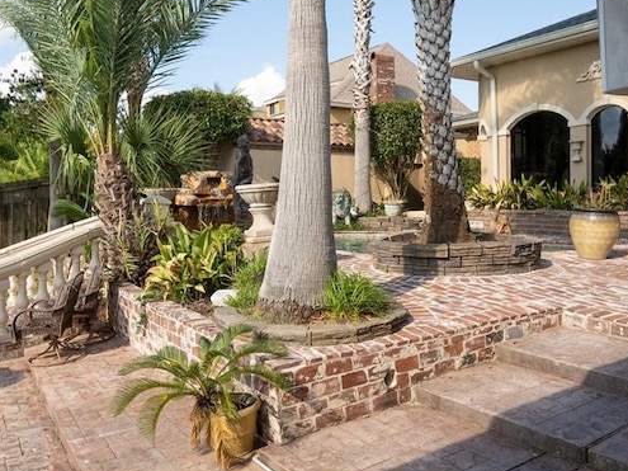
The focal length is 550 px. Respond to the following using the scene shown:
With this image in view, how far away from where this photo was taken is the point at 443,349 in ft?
14.2

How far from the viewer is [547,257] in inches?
335

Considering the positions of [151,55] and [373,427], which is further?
[151,55]

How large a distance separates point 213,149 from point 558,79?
8735 millimetres

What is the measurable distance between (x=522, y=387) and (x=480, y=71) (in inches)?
473

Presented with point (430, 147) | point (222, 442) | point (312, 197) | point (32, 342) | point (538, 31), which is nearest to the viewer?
point (222, 442)

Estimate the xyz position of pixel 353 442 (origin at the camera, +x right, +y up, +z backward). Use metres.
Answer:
(0.25, -1.32, -3.55)

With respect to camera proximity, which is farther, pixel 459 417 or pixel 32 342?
pixel 32 342

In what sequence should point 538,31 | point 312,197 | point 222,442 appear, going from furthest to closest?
point 538,31
point 312,197
point 222,442

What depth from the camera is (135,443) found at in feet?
12.2

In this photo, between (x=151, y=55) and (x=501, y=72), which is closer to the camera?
(x=151, y=55)

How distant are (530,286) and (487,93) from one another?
9944 mm

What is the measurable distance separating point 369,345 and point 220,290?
95.8 inches

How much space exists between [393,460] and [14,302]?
5.51m

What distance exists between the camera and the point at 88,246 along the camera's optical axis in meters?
7.70

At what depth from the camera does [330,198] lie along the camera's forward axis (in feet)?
14.3

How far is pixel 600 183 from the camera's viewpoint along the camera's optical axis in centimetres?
1202

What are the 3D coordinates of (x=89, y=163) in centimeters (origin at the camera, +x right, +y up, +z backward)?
(-308, 99, -739)

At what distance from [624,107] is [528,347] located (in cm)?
970

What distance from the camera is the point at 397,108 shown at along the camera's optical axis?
16.9 m

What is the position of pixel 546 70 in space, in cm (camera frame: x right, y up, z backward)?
(549, 392, -1342)

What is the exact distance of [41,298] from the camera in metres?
6.46

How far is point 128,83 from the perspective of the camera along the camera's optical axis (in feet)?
22.4
